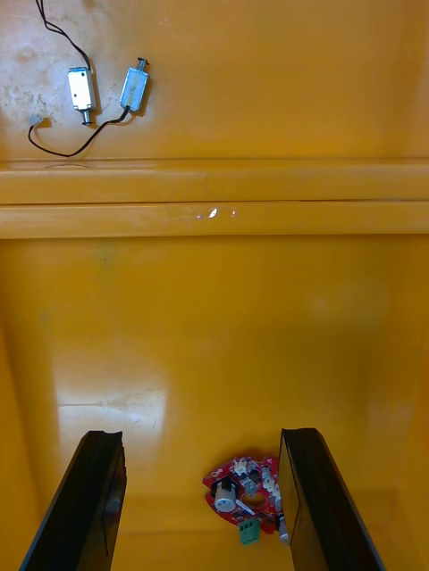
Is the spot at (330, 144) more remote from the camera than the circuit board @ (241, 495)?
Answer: No
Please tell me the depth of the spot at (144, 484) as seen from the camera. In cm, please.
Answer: 28.6
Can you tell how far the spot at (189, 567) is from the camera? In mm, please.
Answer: 280
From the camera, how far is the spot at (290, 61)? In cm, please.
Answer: 19.8
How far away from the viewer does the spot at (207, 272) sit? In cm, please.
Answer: 23.3
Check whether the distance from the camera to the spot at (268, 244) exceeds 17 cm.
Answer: Yes
